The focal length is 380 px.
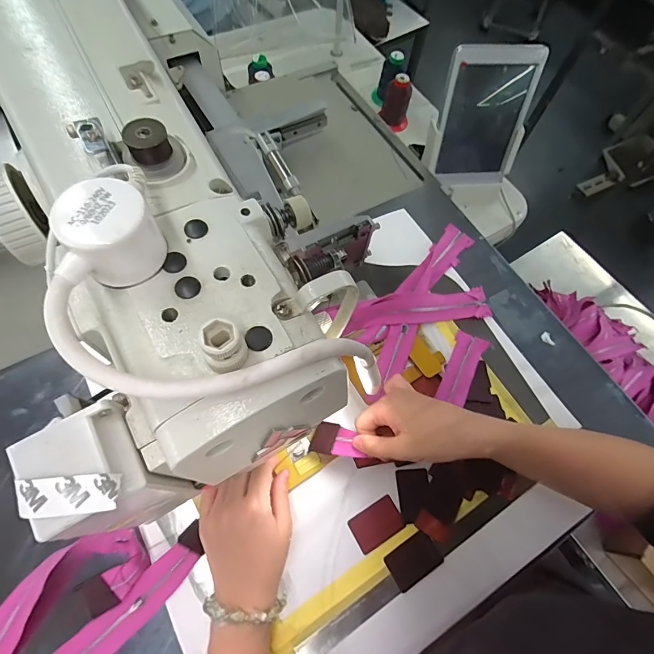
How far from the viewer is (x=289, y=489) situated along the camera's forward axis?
38.3 cm

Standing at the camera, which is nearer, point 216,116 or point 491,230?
point 216,116

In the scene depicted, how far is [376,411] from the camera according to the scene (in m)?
0.358

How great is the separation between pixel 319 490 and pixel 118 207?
1.059 ft

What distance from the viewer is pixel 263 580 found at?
31.3cm

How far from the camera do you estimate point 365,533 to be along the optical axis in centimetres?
38.3

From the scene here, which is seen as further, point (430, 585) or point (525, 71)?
point (525, 71)

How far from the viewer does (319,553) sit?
37.4 centimetres

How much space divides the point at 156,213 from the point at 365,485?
0.324 metres

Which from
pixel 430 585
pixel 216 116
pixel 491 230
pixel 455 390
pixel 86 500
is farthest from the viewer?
pixel 491 230

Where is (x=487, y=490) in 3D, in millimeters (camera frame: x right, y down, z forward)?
(171, 174, 407)

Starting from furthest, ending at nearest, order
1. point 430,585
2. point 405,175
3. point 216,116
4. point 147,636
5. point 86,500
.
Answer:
point 405,175
point 216,116
point 430,585
point 147,636
point 86,500

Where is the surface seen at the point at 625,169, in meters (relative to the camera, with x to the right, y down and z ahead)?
(1.583, -0.836, 2.026)

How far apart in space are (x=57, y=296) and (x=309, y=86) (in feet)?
2.190

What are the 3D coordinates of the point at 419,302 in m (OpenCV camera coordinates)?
(0.118, -0.031, 0.486)

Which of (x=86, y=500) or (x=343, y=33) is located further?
(x=343, y=33)

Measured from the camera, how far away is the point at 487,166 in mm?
703

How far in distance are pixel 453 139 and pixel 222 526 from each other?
0.669 m

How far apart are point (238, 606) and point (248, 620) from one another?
1.3 centimetres

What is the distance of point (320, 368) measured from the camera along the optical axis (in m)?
0.181

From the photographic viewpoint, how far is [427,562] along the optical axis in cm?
37.6

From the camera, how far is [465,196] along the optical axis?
73.7cm

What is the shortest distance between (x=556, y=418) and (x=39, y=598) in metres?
0.546
